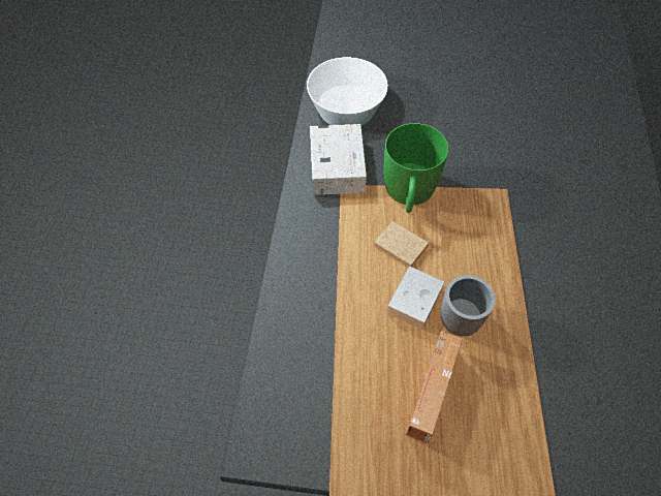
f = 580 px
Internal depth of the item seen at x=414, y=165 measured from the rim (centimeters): 8.9
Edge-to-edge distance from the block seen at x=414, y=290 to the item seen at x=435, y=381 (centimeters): 2.8
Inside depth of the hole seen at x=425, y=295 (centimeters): 0.5
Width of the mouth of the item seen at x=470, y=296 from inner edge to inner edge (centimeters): 5.7
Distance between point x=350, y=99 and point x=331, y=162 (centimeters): 19.3
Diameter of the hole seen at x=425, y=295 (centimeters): 1.9
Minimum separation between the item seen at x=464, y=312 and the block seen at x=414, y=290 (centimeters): 1.0
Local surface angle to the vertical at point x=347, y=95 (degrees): 90
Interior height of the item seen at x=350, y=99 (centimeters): 5.0
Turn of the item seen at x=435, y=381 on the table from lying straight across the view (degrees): 68
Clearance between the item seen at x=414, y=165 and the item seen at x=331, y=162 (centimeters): 3.0
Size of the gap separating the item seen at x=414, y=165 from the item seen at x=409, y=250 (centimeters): 2.4
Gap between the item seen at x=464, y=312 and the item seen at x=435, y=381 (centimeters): 1.9
